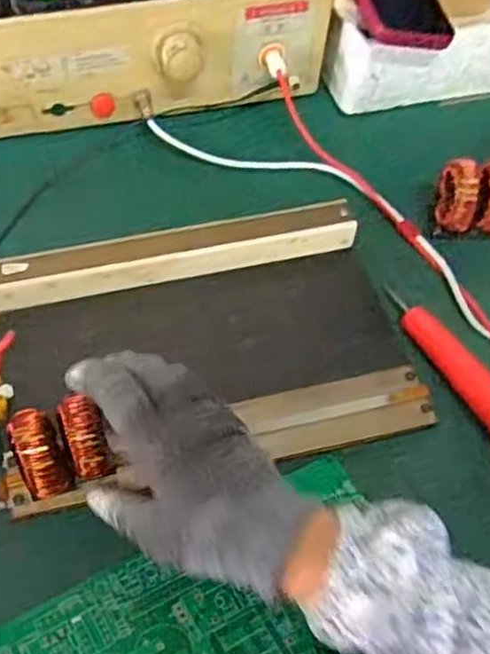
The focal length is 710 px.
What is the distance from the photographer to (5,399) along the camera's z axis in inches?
18.83

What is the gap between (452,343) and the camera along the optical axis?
533 mm

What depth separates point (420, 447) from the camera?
0.513 metres

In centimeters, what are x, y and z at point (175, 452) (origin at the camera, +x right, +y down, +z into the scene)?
(-3.5, 6.3, 33.7)

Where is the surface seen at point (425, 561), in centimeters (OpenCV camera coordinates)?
(8.5, 11.2, 32.7)

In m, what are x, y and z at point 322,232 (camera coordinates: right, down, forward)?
(0.060, -0.070, 0.596)

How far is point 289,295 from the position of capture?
1.880ft

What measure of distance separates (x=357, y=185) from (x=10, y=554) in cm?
42.0

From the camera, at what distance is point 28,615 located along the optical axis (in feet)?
1.325

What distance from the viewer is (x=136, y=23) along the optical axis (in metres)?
0.625

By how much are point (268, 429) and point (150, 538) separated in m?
0.152

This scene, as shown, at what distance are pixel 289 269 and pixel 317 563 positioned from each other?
308 mm

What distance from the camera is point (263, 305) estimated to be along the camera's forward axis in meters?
0.561

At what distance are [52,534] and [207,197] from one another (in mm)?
357

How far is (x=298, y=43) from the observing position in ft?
2.236

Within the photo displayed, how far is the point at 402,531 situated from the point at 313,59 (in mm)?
503

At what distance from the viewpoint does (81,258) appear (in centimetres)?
54.7
